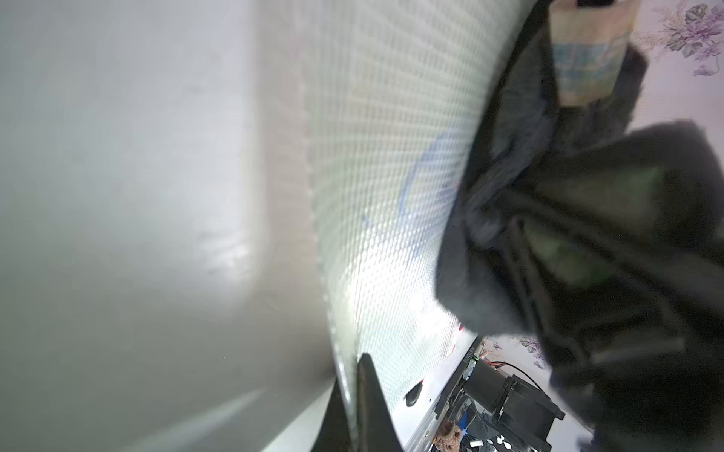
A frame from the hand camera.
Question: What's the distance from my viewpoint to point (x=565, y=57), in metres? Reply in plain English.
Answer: From the viewpoint of this photo, point (x=565, y=57) is 0.079 m away.

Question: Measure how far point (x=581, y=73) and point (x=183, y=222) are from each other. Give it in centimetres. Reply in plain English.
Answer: distance from point (x=581, y=73) to point (x=183, y=222) is roughly 11.6 cm

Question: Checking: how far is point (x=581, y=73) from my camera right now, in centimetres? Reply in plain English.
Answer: In camera coordinates, point (x=581, y=73) has a depth of 8.1 cm.

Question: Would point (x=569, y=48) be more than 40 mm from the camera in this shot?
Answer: Yes.

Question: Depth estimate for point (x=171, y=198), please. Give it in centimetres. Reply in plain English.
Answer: From where the picture was taken, point (x=171, y=198) is about 3.7 cm away.

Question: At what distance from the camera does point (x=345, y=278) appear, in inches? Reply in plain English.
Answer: The range from the camera to point (x=345, y=278) is 3.1 in.

